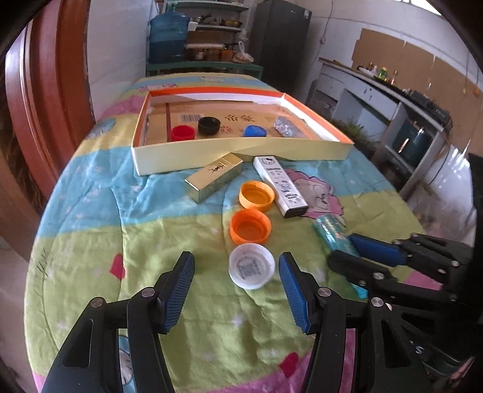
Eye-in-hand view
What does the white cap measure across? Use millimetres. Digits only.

31

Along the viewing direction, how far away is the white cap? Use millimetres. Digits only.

121

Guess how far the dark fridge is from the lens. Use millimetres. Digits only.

1745

